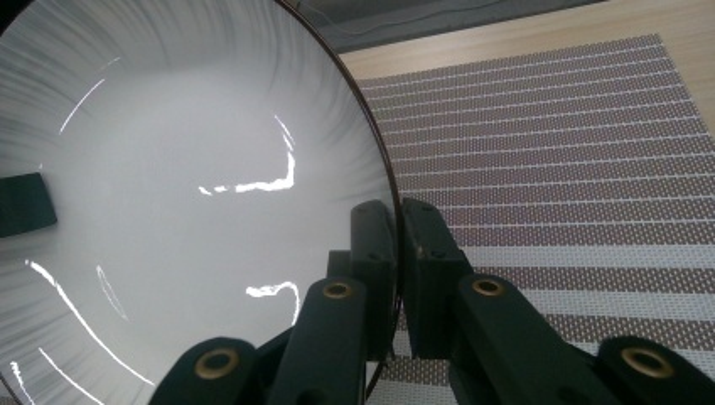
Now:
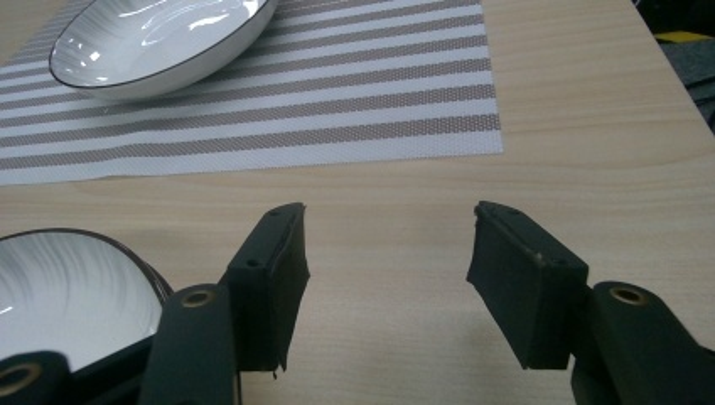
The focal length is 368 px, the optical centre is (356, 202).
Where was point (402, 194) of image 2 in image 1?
out of view
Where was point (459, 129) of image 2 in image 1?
out of view
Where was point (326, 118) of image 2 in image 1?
out of view
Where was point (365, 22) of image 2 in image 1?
[560, 291]
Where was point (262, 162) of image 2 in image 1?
out of view
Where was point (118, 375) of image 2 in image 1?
on the gripper
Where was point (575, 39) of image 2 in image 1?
out of view
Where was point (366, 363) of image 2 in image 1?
out of view
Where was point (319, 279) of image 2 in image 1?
out of view
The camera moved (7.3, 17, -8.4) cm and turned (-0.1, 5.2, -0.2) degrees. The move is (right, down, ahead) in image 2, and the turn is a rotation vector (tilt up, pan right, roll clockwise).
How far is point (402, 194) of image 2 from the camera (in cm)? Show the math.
In image 1: out of view, so can't triangulate
Depth by eye ≈ 17.3 cm
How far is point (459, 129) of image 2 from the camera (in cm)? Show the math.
In image 1: out of view, so can't triangulate
Depth by eye ≈ 18.6 cm
